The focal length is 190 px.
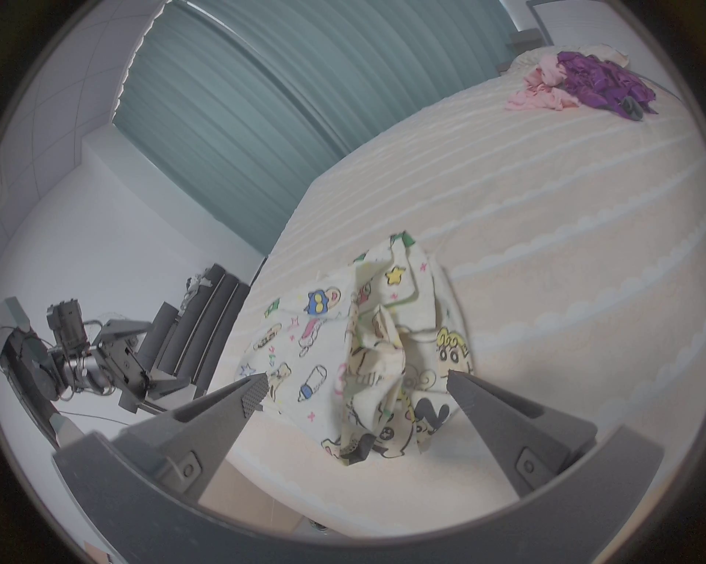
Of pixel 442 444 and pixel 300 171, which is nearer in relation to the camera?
pixel 442 444

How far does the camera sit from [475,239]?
18.6 cm

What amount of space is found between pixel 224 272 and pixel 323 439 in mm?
2215

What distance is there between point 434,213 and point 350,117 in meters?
1.419

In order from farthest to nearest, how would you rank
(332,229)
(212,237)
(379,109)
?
(212,237) → (379,109) → (332,229)

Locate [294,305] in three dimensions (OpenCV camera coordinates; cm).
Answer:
(-8.5, 3.4, 27.1)

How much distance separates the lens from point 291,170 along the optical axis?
4.949 ft

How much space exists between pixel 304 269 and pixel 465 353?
1.192ft

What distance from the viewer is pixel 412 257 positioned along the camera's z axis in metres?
0.180

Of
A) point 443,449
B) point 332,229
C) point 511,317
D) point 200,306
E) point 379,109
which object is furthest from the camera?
point 200,306

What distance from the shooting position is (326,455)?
0.143 m

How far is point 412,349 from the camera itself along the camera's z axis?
0.534 feet

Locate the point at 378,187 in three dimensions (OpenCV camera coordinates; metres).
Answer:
(0.064, -0.235, 0.436)

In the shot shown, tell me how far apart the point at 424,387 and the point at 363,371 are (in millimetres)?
54

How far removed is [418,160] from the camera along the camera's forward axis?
39.4 centimetres

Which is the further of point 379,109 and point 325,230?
point 379,109

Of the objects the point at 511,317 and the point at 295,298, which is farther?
the point at 295,298

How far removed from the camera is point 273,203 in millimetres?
1790

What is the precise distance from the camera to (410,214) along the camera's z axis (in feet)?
0.941

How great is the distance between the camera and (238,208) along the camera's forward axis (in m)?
1.802

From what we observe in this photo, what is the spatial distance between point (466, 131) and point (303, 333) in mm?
560

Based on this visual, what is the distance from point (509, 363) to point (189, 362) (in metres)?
1.999

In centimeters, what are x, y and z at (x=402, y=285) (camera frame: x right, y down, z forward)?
(4.5, 0.2, 17.1)
